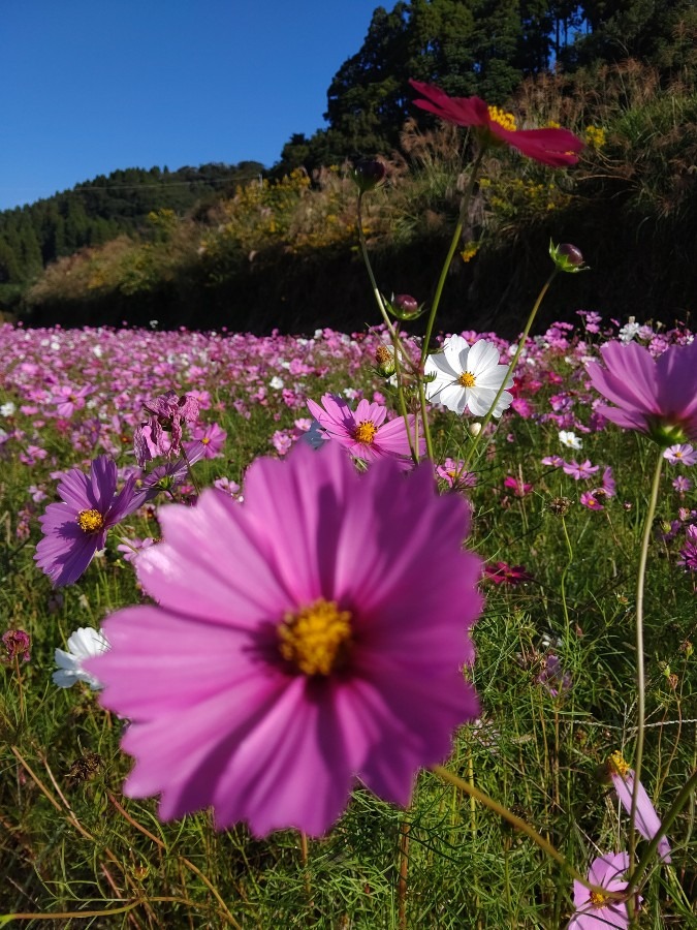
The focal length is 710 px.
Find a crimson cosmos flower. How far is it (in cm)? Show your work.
Location: (500, 126)
Edges: (411, 85), (576, 157)
Apparent span = √((576 - 411)² + (157 - 85)²) = 180 px
True span ≈ 6.5 cm
Depth = focal length · true span / apparent span = 710 · 6.5 / 180 = 25.6 cm
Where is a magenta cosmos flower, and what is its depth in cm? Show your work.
Location: (295, 642)
Edges: (144, 797), (438, 496)
Apparent span = √((438 - 144)² + (797 - 496)²) = 421 px
True span ≈ 9.2 cm
Depth = focal length · true span / apparent span = 710 · 9.2 / 421 = 15.5 cm
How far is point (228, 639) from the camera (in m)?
0.161
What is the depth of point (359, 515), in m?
0.159
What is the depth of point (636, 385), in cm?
21.1
